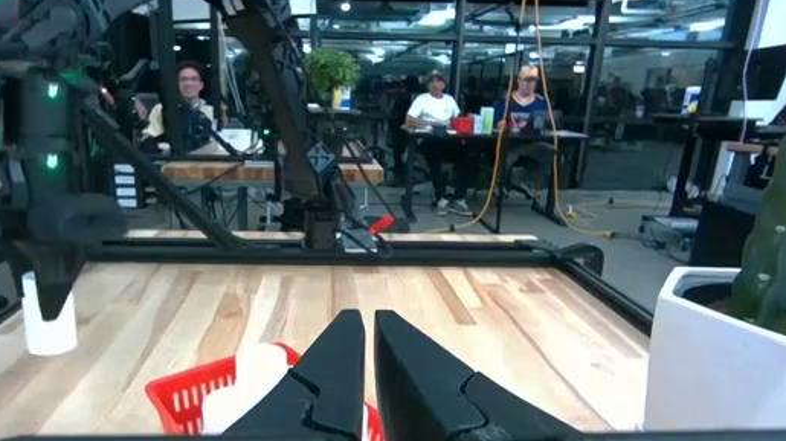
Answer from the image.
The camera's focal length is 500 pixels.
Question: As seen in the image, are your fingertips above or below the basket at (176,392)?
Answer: above

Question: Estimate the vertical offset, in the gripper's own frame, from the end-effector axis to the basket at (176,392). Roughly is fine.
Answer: down by 156 mm

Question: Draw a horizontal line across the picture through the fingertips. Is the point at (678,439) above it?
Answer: nope

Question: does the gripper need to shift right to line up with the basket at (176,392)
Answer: nope

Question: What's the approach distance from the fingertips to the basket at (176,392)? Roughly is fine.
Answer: approximately 194 mm

